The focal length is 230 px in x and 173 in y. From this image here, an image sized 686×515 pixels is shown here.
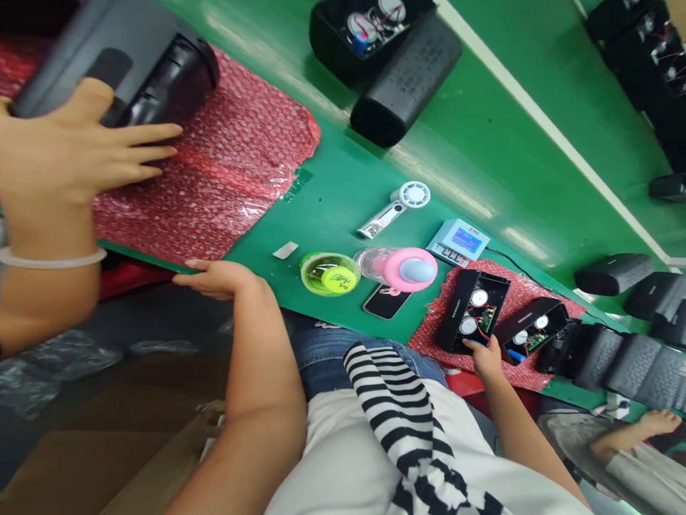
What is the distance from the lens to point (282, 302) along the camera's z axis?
0.411 meters

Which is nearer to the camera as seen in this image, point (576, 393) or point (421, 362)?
point (421, 362)

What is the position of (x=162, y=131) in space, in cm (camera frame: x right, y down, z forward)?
(-19.0, -17.9, 28.4)

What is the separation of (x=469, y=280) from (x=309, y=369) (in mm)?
357

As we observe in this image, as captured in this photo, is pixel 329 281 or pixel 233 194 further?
pixel 233 194

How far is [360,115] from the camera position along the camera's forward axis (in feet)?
1.247

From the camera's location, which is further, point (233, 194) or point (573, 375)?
point (573, 375)

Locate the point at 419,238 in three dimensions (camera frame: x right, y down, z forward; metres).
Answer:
(0.161, -0.053, 0.453)

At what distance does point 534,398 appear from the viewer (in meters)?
1.132

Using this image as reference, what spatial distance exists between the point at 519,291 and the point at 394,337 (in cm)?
37.9

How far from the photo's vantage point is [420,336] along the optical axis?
471 millimetres

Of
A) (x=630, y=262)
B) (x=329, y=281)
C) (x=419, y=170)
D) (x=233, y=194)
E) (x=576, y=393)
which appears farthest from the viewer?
(x=576, y=393)

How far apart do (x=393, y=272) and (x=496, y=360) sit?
345mm

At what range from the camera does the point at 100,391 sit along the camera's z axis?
1.335 m

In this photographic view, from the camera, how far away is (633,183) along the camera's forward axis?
68.1 cm

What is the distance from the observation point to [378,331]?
0.446 metres

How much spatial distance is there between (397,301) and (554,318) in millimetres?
435

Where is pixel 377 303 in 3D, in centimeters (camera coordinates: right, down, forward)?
(7.0, 11.9, 43.4)

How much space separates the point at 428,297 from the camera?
466mm

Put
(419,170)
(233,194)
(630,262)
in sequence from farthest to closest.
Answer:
(630,262)
(419,170)
(233,194)

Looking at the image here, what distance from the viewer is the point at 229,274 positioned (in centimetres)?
34.3

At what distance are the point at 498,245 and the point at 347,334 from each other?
44.8 centimetres

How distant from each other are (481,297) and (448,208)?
265 millimetres
